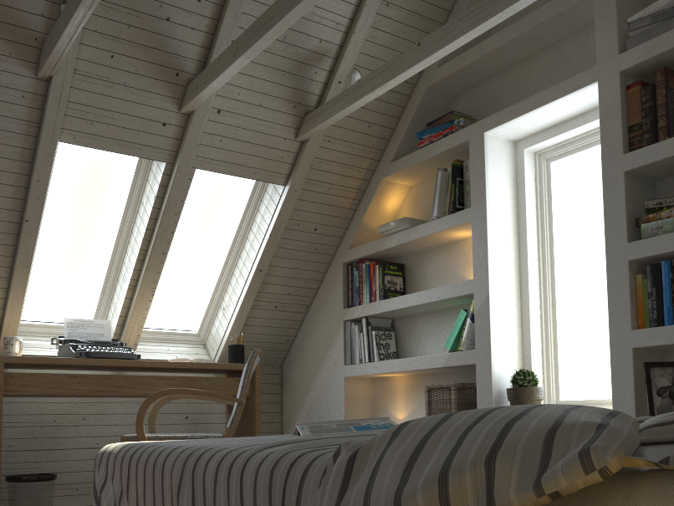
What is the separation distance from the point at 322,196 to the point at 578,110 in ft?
4.60

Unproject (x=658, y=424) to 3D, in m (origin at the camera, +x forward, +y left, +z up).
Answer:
(1.16, -0.52, -0.28)

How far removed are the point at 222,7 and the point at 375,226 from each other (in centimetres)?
146

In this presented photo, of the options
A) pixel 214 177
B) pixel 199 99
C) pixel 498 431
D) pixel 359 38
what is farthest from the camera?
pixel 214 177

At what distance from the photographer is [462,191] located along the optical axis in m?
3.53

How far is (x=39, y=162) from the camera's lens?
3.24m

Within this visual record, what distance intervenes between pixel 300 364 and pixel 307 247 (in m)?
0.78

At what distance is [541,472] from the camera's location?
0.62 metres

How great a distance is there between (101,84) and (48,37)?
30cm

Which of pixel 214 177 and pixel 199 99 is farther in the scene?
pixel 214 177

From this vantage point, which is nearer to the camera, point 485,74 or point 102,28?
point 102,28

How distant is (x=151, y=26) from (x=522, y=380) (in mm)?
2116

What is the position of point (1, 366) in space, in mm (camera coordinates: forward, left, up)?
(3244, 1489, -503)

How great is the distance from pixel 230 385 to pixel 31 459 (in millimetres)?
1086

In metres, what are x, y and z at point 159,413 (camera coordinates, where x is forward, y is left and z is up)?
(4.15, 1.02, -0.92)

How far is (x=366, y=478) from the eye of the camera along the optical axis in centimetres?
73

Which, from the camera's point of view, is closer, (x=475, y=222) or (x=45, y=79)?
(x=45, y=79)

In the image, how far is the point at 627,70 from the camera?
9.35 feet

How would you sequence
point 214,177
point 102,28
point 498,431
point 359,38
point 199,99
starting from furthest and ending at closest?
point 214,177, point 359,38, point 199,99, point 102,28, point 498,431

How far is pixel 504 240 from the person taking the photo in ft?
11.0

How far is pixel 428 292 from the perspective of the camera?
11.8ft

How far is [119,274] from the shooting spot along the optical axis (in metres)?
3.96

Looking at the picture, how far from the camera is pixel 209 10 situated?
323cm
